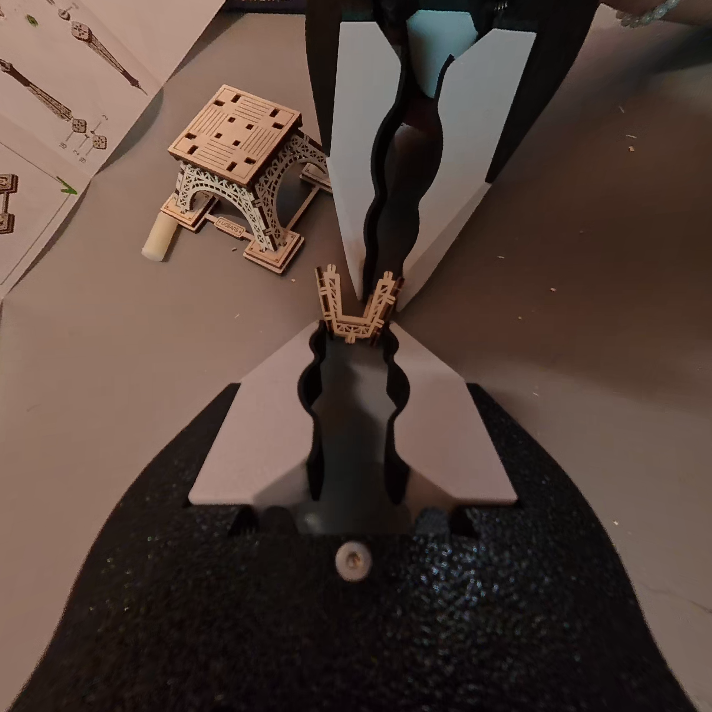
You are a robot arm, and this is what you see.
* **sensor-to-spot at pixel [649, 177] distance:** 17.1 centimetres.
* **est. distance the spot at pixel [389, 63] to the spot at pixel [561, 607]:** 15.6 centimetres.
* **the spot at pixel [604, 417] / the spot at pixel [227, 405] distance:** 16.2 centimetres.
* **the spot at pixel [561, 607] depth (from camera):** 4.5 centimetres.
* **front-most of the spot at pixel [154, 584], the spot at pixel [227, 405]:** The spot at pixel [154, 584].
